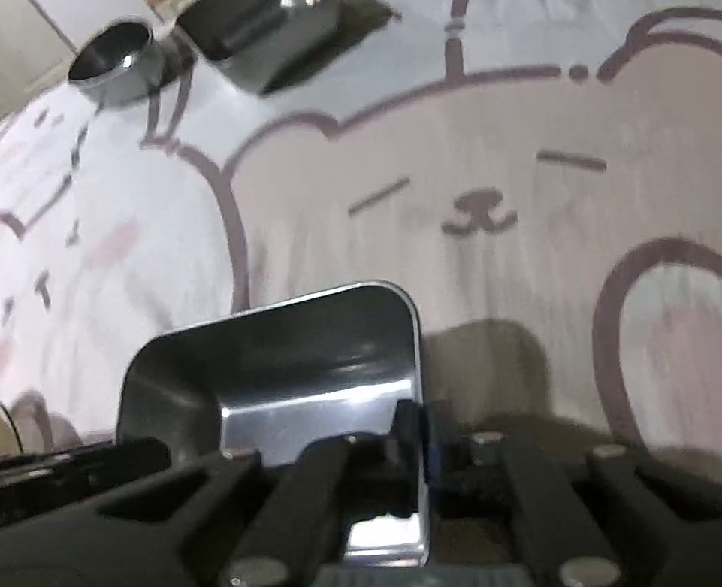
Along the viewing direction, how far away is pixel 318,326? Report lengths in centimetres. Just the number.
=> 19.8
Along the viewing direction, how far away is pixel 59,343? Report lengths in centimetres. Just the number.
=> 34.3
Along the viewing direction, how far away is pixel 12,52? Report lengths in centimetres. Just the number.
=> 199.5
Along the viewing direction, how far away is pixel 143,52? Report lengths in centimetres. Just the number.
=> 40.4
